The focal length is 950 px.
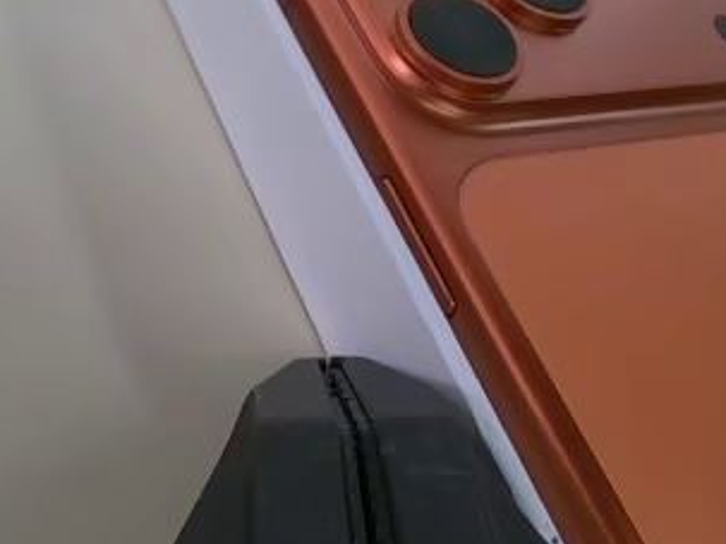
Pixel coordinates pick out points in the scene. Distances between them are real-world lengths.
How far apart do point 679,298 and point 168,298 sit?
5.7 cm

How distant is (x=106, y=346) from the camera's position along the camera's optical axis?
0.332ft

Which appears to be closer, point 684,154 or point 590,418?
point 590,418

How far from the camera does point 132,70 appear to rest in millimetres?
126

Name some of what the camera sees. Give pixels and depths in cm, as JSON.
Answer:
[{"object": "white box", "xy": [267, 87], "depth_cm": 11.2}]

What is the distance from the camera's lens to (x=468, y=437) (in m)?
0.08

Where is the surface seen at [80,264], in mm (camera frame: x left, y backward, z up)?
(32, -106, 1)

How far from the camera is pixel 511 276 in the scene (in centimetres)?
10.1

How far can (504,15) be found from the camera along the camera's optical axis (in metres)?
0.13

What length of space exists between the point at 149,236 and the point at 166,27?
3.7 centimetres

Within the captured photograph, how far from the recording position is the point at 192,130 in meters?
0.12

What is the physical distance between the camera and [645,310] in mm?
106

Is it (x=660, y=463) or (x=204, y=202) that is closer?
(x=660, y=463)

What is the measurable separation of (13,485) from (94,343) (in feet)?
0.06

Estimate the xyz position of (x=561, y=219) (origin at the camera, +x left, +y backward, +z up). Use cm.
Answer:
(-2.2, -11.0, 0.6)

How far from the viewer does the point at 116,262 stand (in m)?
0.11
